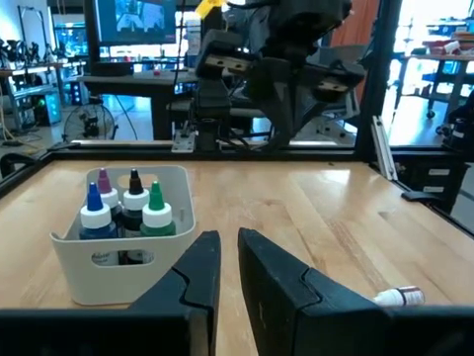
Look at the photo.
> The ribbed white cap at (x=157, y=218) within 24 centimeters of the fingers' ends? Write 1 for yes and 0 for no.
1
> The white-capped vial at (x=405, y=296): lateral and vertical shift needed to align the TCP? Answer in a sentence.
Lining the jaws up with the white-capped vial at (x=405, y=296) requires a translation of 19.3 centimeters to the right and 15.4 centimeters down.
> Robot, how far forward along the tool axis is the white-capped vial at (x=405, y=296) from your fingertips? Answer in a sentence.
Measured along the approach axis, the fingertips are short of the white-capped vial at (x=405, y=296) by 15.6 centimeters.
